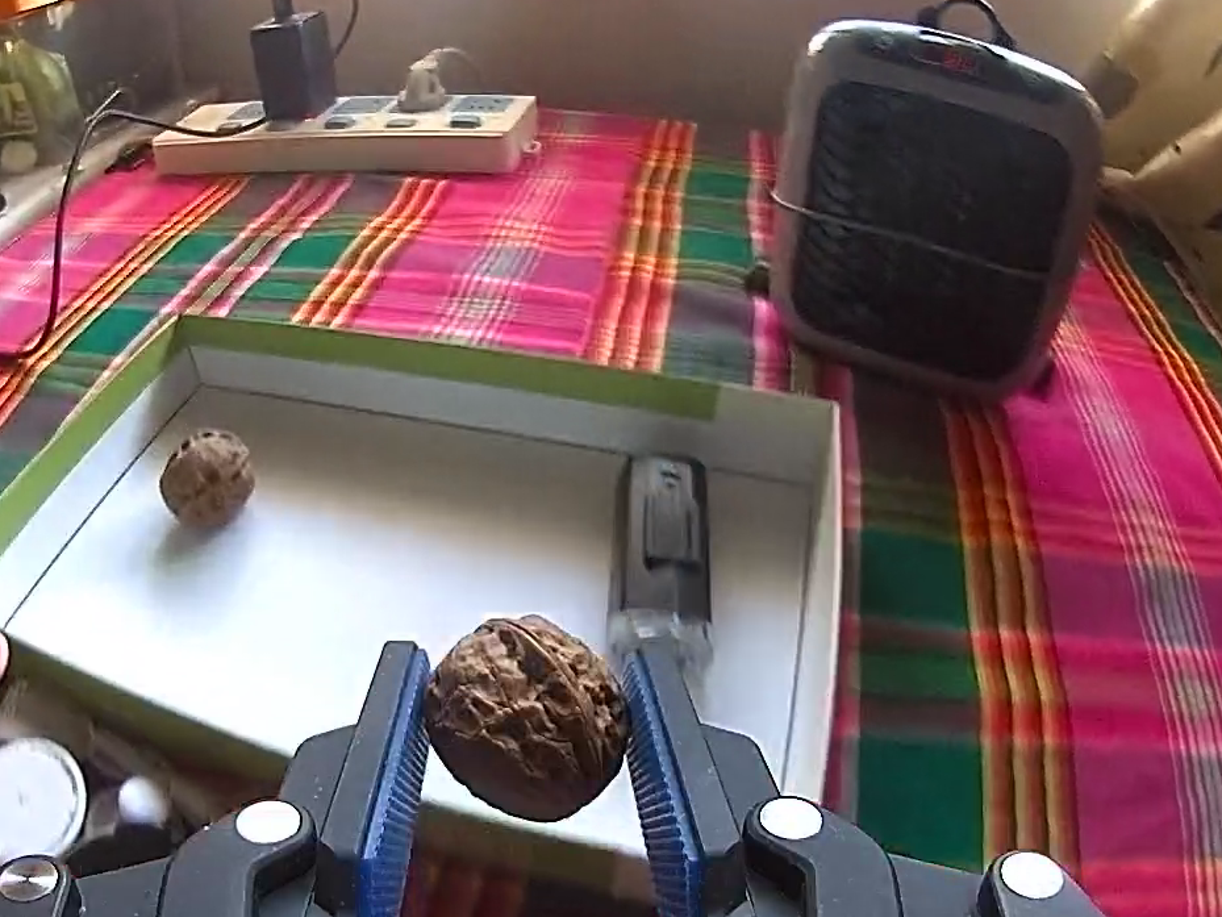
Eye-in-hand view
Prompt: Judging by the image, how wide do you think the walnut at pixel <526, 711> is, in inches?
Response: 1.1 in

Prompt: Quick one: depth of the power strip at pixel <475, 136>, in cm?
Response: 43.3 cm

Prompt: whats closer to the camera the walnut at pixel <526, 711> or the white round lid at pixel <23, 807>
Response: The walnut

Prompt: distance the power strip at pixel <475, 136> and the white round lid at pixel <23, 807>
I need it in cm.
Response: 39.8 cm

